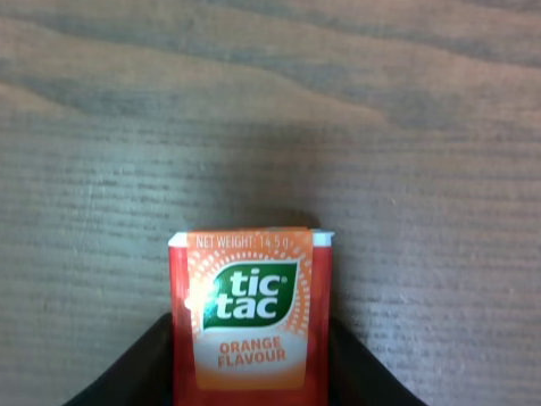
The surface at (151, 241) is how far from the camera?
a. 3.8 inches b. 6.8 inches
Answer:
a
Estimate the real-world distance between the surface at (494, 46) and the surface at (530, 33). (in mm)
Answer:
10 millimeters
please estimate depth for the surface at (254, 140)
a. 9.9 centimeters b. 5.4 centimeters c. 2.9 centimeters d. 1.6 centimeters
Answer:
a
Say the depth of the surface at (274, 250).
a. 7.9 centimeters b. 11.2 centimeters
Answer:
a
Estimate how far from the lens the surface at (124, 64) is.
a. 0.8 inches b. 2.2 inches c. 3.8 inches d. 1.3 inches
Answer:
c
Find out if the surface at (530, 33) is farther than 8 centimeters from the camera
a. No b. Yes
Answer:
b
